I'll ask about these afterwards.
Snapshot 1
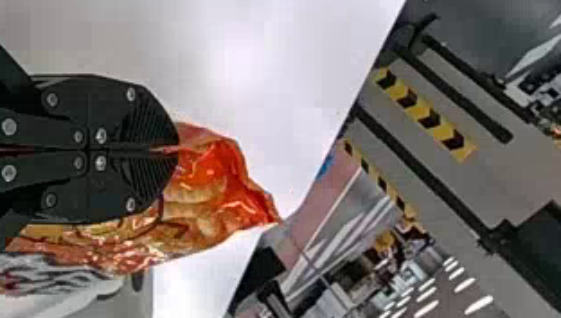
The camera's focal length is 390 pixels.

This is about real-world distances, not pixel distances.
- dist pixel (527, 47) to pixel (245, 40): 21.5 ft
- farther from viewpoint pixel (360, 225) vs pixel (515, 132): Pixel (360, 225)
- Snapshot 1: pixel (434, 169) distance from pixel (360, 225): 15.9 ft
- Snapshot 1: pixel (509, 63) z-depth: 18.1 ft
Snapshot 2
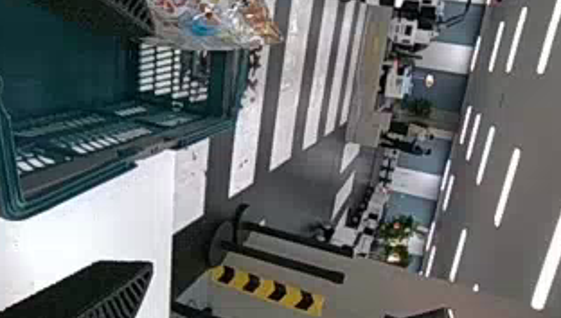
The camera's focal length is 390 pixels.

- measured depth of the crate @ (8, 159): 0.7 ft
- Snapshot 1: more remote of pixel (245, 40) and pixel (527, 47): Pixel (527, 47)
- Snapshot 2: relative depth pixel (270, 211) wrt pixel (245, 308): 3.3 ft
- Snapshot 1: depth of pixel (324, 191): 12.8 ft
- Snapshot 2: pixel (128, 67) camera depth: 1.7 ft
